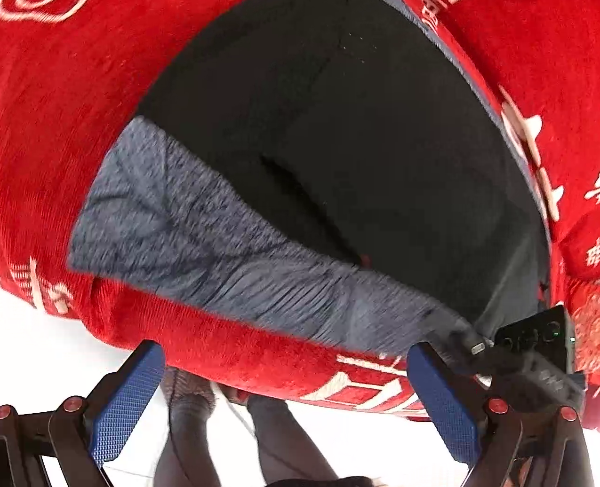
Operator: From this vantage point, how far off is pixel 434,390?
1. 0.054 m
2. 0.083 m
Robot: 2
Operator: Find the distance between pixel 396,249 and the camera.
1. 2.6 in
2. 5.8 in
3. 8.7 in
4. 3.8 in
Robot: 2
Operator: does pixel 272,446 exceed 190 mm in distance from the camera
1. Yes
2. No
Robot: 1
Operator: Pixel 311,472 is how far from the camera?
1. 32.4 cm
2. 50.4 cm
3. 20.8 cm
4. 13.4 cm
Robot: 1
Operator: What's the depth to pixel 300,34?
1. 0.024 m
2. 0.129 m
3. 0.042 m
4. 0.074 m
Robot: 2
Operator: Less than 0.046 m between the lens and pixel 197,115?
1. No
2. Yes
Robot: 1
